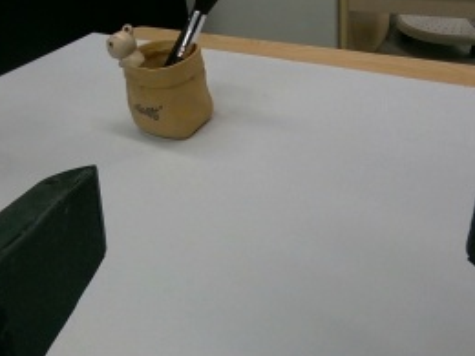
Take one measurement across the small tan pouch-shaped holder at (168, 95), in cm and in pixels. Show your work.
True span ≈ 10.0 cm
Opposite edges: (162, 42), (174, 138)
Apparent span = √((174 − 162)² + (138 − 42)²) = 97 px
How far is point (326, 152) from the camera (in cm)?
34.9
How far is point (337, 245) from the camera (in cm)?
26.4
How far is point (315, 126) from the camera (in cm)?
38.3
